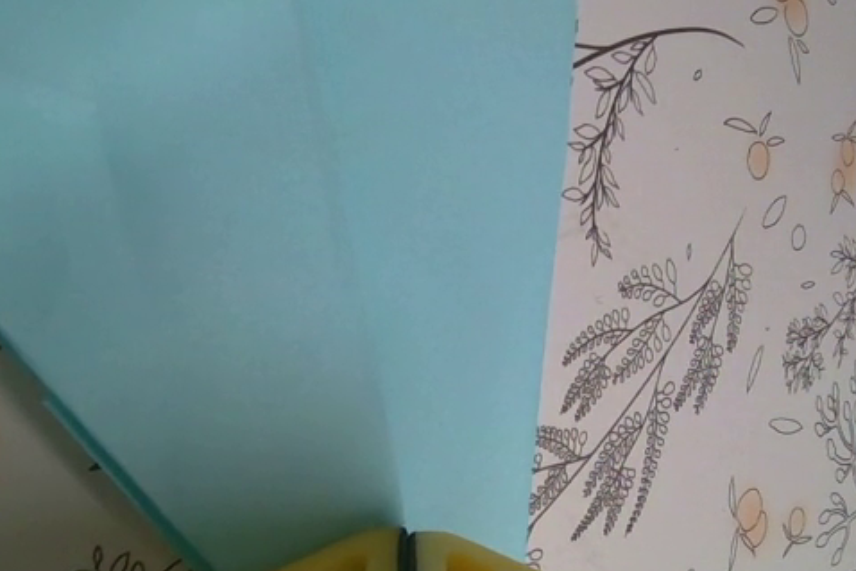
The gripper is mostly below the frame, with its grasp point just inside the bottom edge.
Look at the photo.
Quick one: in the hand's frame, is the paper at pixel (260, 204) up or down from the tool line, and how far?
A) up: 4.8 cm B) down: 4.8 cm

A

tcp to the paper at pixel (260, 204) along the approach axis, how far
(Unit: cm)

0.7 cm.

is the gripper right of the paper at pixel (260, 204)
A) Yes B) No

A

